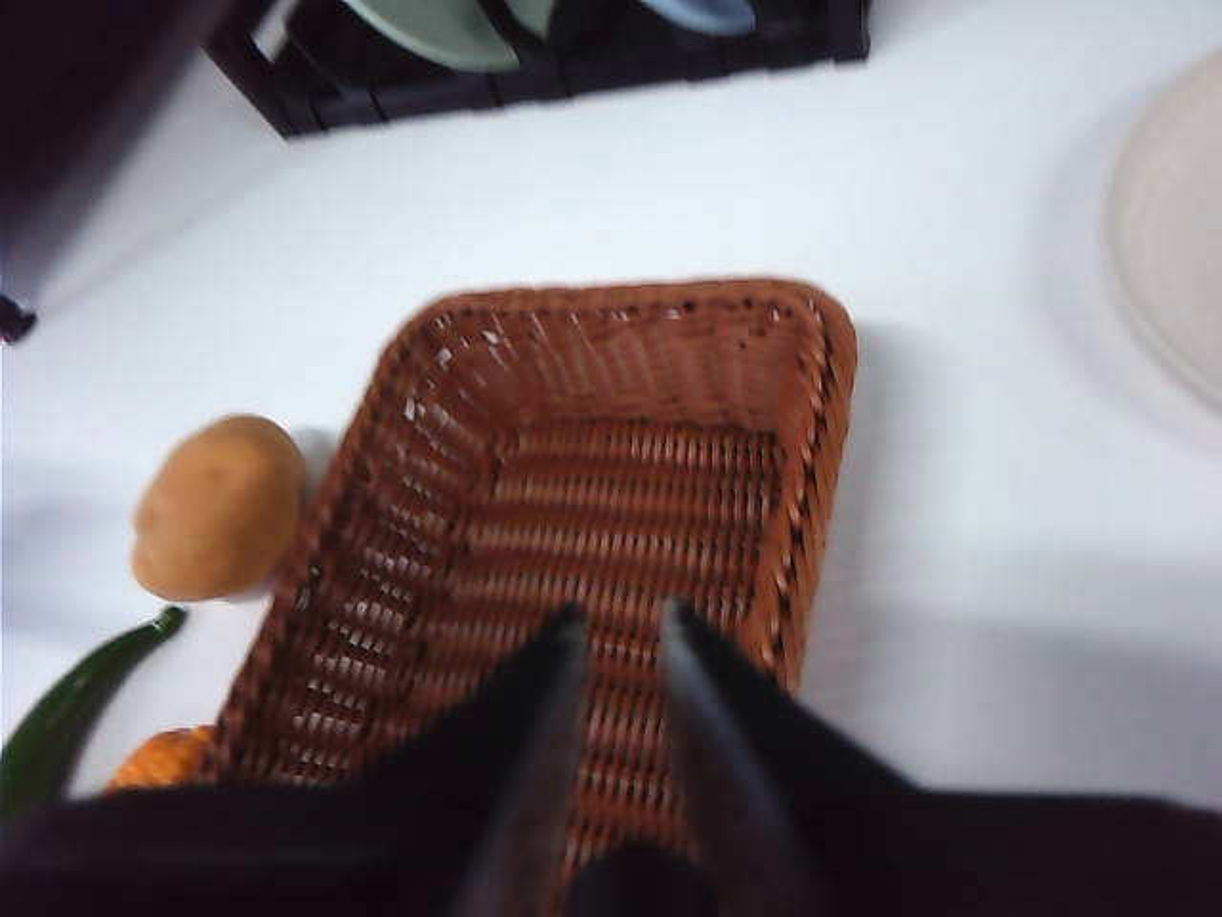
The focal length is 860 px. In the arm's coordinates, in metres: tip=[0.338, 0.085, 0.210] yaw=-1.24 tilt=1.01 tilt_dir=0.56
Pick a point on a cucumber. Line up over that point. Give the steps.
Cucumber: pixel (77, 707)
Spot straight below the gripper: (829, 867)
Error right in the image: about -0.329 m
Error up in the image: about 0.080 m
Image right, in the arm's axes = (cos(yaw), sin(yaw)) = (cos(-1.24), sin(-1.24)) = (0.325, -0.946)
Image up, in the arm's axes = (-sin(yaw), cos(yaw)) = (0.946, 0.325)
Move = error right * image right + error up * image up = -0.329 * (0.325, -0.946) + 0.080 * (0.946, 0.325) = (-0.031, 0.337) m
Target = tip + move = (0.338, 0.085) + (-0.031, 0.337) = (0.307, 0.422) m
Distance to move = sqrt((-0.031)^2 + 0.337^2) = 0.338 m
Lined up to begin with (within 0.02 m)? 0.338 >= 0.02, so no
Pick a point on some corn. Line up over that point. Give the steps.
Corn: pixel (163, 761)
Spot straight below the gripper: (829, 867)
Error right in the image: about -0.237 m
Error up in the image: about 0.042 m
Image right, in the arm's axes = (cos(yaw), sin(yaw)) = (cos(-1.24), sin(-1.24)) = (0.325, -0.946)
Image up, in the arm's axes = (-sin(yaw), cos(yaw)) = (0.946, 0.325)
Move = error right * image right + error up * image up = -0.237 * (0.325, -0.946) + 0.042 * (0.946, 0.325) = (-0.037, 0.238) m
Target = tip + move = (0.338, 0.085) + (-0.037, 0.238) = (0.301, 0.323) m
Distance to move = sqrt((-0.037)^2 + 0.238^2) = 0.241 m
Lined up to begin with (within 0.02 m)? 0.241 >= 0.02, so no
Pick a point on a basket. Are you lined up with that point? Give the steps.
Basket: pixel (575, 553)
Spot straight below the gripper: (829, 867)
Error right in the image: about -0.083 m
Error up in the image: about 0.116 m
Image right, in the arm's axes = (cos(yaw), sin(yaw)) = (cos(-1.24), sin(-1.24)) = (0.325, -0.946)
Image up, in the arm's axes = (-sin(yaw), cos(yaw)) = (0.946, 0.325)
Move = error right * image right + error up * image up = -0.083 * (0.325, -0.946) + 0.116 * (0.946, 0.325) = (0.083, 0.116) m
Target = tip + move = (0.338, 0.085) + (0.083, 0.116) = (0.421, 0.201) m
Distance to move = sqrt(0.083^2 + 0.116^2) = 0.143 m
Lined up (within 0.02 m)? 0.143 >= 0.02, so no
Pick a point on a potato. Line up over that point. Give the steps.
Potato: pixel (214, 509)
Spot straight below the gripper: (829, 867)
Error right in the image: about -0.224 m
Error up in the image: about 0.136 m
Image right, in the arm's axes = (cos(yaw), sin(yaw)) = (cos(-1.24), sin(-1.24)) = (0.325, -0.946)
Image up, in the arm's axes = (-sin(yaw), cos(yaw)) = (0.946, 0.325)
Move = error right * image right + error up * image up = -0.224 * (0.325, -0.946) + 0.136 * (0.946, 0.325) = (0.056, 0.256) m
Target = tip + move = (0.338, 0.085) + (0.056, 0.256) = (0.394, 0.341) m
Distance to move = sqrt(0.056^2 + 0.256^2) = 0.262 m
Lined up to begin with (within 0.02 m)? 0.262 >= 0.02, so no
